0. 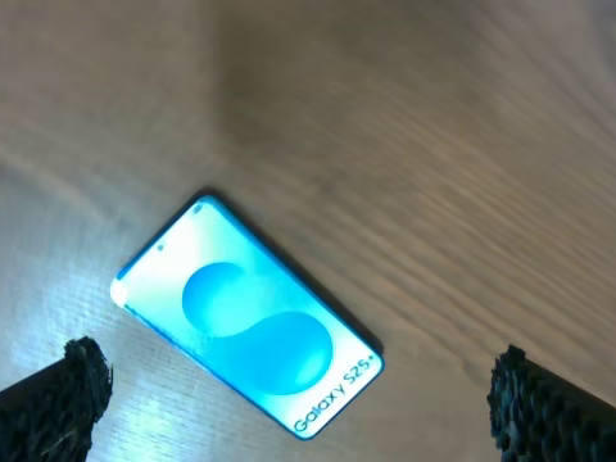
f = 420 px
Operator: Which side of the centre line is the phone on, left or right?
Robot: left
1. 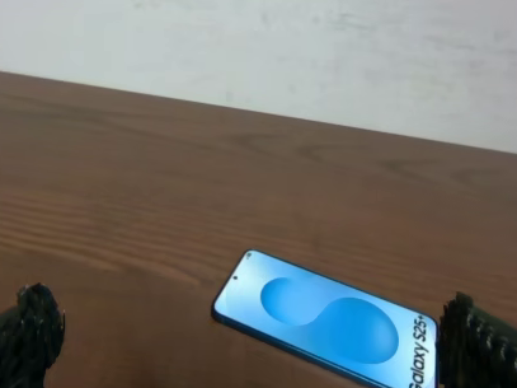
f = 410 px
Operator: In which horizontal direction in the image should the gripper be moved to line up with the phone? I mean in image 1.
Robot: right
